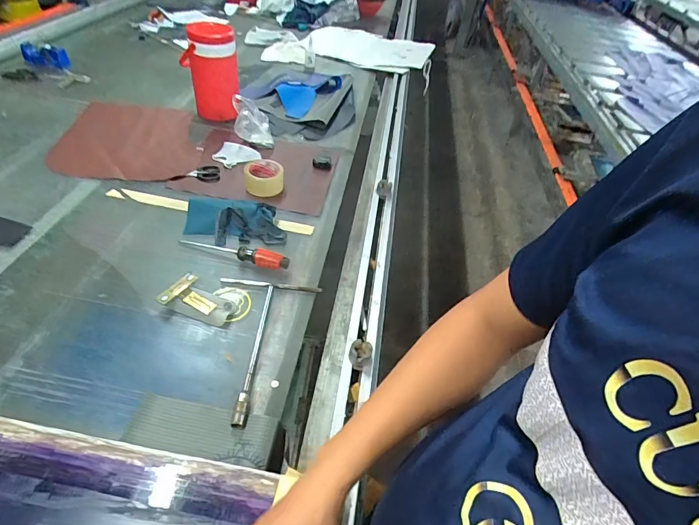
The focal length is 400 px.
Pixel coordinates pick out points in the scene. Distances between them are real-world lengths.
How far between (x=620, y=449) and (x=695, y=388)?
0.04 metres

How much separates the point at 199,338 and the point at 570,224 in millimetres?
609

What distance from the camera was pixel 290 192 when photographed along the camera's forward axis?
104.5 cm

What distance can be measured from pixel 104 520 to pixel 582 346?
54.1cm

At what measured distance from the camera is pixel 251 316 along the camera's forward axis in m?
0.74

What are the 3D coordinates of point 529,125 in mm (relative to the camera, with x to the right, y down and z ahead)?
(1155, -879, 2548)

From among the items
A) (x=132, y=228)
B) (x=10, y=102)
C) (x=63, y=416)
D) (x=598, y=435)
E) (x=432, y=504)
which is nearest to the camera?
(x=598, y=435)

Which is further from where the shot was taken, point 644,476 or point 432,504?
point 432,504

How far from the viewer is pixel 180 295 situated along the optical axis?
0.73 m

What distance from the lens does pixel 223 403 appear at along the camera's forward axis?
2.018ft

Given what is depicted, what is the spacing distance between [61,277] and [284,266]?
0.42 metres

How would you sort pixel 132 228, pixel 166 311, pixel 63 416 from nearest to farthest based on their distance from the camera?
pixel 63 416 < pixel 166 311 < pixel 132 228

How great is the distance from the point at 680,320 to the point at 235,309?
0.67 meters

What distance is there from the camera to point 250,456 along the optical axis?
56.1cm

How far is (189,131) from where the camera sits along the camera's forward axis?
1.31 metres

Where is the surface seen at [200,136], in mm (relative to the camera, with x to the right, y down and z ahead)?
(-475, -403, 1267)

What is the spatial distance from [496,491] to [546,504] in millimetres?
31

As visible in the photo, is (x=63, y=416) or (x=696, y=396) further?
(x=63, y=416)

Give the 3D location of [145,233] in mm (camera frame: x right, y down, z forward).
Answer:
(-442, -63, 861)

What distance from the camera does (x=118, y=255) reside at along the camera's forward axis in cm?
81.2

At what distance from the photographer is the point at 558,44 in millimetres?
2154

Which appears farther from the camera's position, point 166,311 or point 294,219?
point 294,219

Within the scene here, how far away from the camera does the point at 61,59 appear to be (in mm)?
1464
